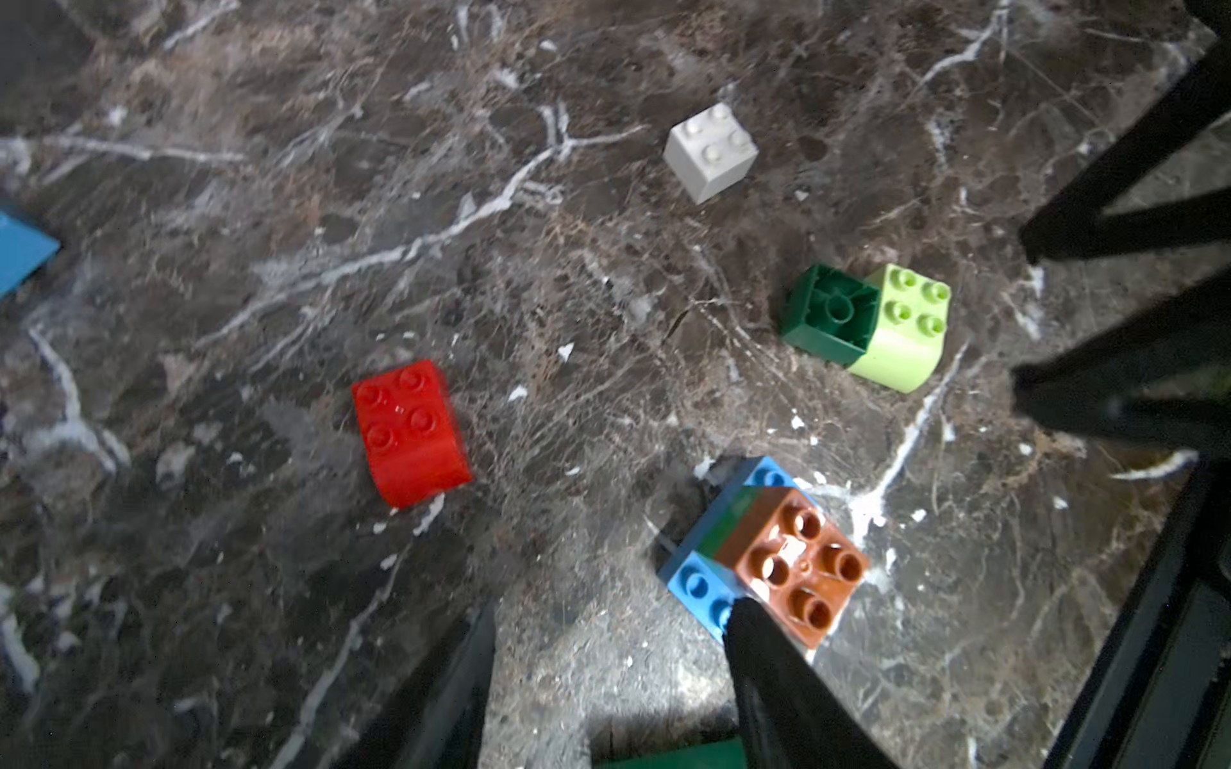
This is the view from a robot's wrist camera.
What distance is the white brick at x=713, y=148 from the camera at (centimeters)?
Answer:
20.6 cm.
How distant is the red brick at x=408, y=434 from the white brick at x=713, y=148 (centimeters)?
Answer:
18.0 cm.
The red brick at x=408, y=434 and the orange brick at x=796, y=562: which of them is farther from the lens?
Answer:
The red brick.
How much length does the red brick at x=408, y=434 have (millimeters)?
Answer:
50 mm.
